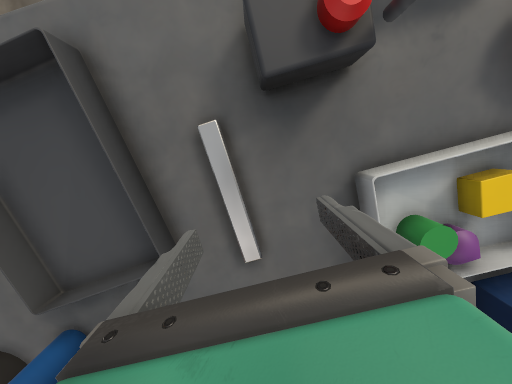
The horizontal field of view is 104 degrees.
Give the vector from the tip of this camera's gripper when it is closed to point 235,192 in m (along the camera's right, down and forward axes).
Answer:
(-0.032, -0.030, 0.111)

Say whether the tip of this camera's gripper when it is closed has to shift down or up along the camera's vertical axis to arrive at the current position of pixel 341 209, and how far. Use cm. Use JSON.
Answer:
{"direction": "up", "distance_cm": 1.9}

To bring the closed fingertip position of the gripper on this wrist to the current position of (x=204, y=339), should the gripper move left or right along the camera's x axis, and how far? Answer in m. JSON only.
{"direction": "left", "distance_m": 0.016}

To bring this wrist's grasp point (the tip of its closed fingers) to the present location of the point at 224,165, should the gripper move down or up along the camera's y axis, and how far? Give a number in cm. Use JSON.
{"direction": "up", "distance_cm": 6.8}

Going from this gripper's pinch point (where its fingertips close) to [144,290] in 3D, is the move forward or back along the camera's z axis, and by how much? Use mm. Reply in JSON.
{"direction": "back", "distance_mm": 77}

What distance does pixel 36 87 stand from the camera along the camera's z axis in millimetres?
277

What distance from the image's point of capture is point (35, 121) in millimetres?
287

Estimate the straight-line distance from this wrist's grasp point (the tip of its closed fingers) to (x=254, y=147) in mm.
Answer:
150

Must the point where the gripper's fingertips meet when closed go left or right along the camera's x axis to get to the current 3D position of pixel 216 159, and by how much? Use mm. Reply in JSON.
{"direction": "left", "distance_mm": 58}

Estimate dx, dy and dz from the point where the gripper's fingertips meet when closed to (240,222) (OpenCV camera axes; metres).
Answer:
(-0.025, 0.015, 0.120)

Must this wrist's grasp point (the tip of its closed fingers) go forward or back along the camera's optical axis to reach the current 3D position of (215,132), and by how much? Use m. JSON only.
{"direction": "forward", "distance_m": 0.093}

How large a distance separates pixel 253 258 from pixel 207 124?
209mm

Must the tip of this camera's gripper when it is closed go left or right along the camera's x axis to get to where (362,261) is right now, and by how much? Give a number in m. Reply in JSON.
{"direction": "right", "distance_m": 0.034}

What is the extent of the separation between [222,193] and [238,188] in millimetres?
24

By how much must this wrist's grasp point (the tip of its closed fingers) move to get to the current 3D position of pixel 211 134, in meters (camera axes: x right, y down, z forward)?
(-0.063, -0.109, 0.094)

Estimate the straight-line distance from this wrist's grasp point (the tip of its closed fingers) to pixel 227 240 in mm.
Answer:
161

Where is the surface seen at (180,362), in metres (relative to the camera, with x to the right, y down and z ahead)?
(-0.019, 0.042, 0.050)

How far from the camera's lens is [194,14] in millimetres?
263

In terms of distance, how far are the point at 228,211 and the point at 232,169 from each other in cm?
6.3

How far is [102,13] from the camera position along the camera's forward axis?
26.2 centimetres
